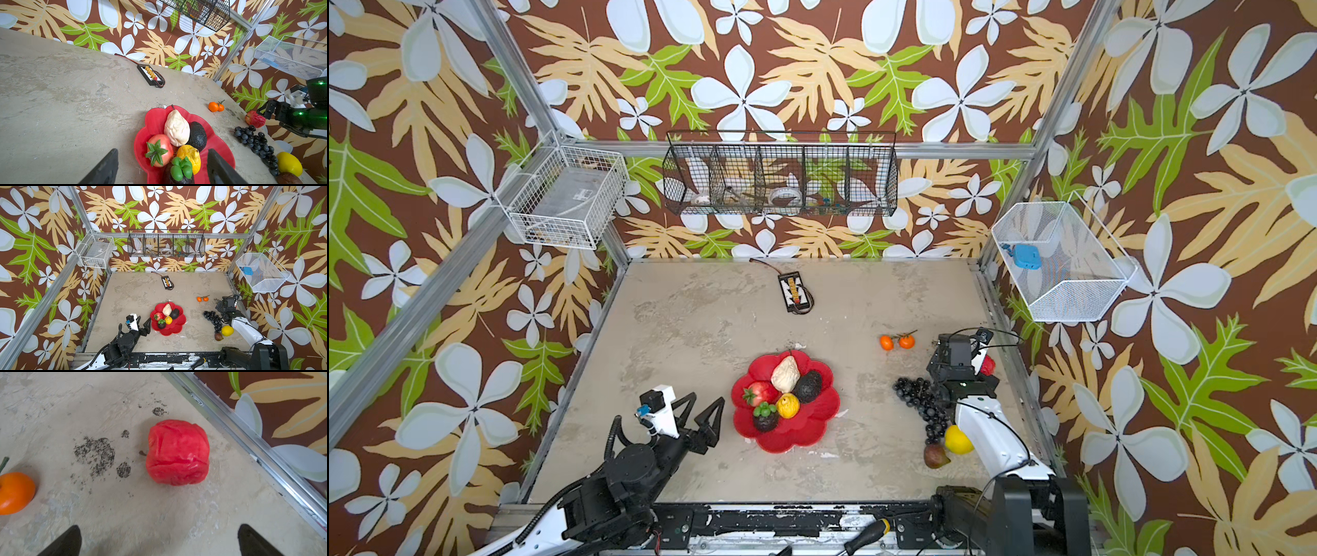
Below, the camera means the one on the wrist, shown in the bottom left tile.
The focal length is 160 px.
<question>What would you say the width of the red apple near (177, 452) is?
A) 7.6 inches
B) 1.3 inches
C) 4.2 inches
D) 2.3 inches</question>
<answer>D</answer>
